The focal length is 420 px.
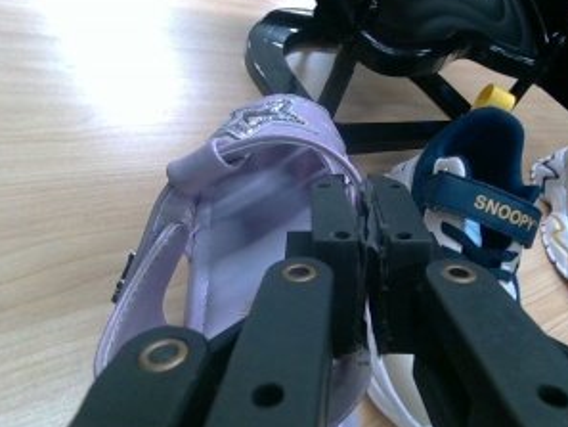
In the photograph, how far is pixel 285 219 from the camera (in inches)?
5.69

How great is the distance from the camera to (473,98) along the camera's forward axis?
20.94 inches

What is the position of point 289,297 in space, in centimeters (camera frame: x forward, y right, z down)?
(7.0, 0.1, 1.4)

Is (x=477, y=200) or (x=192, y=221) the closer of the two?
(x=192, y=221)

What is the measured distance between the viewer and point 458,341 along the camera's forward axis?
6.0cm

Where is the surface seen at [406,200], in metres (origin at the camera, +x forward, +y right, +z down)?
(0.100, 0.031, -0.003)

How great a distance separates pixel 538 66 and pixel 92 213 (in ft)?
1.259

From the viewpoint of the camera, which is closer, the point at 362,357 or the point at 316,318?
the point at 316,318

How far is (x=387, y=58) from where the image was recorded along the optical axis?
27.5 cm

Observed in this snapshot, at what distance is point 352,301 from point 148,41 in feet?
1.197

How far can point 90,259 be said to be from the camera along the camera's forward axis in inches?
8.83

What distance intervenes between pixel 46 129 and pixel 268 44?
0.227m

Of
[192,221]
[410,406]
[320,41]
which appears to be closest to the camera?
[192,221]

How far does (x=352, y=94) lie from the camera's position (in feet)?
1.408

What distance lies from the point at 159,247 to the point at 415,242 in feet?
0.256

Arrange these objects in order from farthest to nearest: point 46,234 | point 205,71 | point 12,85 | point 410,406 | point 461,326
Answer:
point 205,71, point 12,85, point 46,234, point 410,406, point 461,326

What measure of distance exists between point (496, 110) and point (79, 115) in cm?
27.7

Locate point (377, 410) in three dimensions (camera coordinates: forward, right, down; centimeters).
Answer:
(21.0, 4.9, 10.3)

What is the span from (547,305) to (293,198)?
27.0 cm

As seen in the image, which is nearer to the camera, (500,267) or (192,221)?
(192,221)

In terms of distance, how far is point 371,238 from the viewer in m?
0.094

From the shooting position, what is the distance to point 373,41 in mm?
270

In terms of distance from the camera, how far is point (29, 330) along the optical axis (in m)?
0.193
